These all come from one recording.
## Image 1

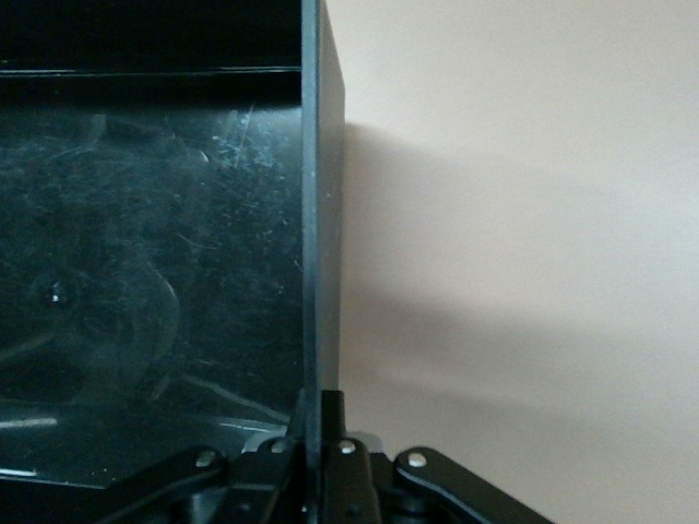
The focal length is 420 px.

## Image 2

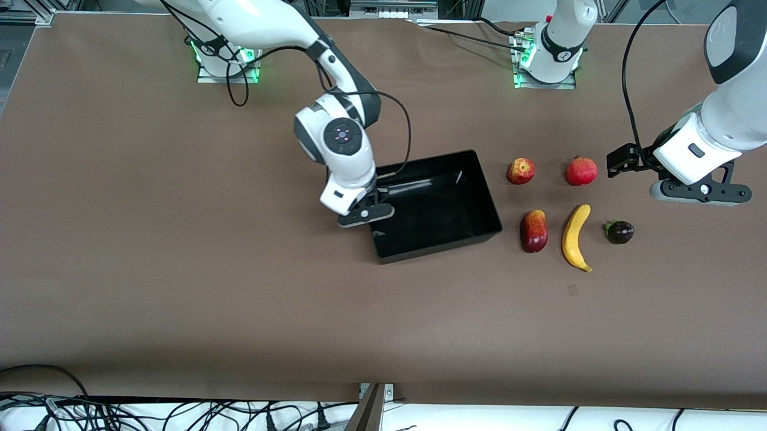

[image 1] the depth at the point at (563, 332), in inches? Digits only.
10.0
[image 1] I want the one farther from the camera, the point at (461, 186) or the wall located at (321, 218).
point at (461, 186)
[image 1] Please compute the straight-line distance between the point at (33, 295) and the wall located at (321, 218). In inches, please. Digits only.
8.0
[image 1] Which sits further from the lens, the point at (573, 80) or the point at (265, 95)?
point at (573, 80)
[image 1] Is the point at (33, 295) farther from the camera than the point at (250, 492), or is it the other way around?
point at (33, 295)
